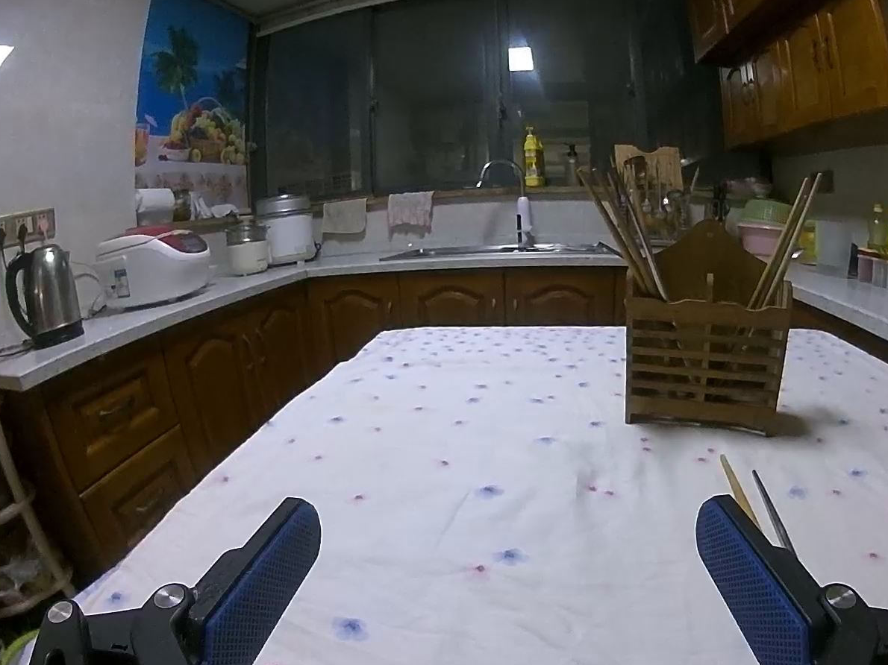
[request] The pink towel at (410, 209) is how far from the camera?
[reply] Around 75.2 in.
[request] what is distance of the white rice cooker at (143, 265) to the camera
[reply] Roughly 35.1 in from the viewpoint.
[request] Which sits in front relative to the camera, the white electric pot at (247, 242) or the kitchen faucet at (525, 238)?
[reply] The nearer one is the white electric pot.
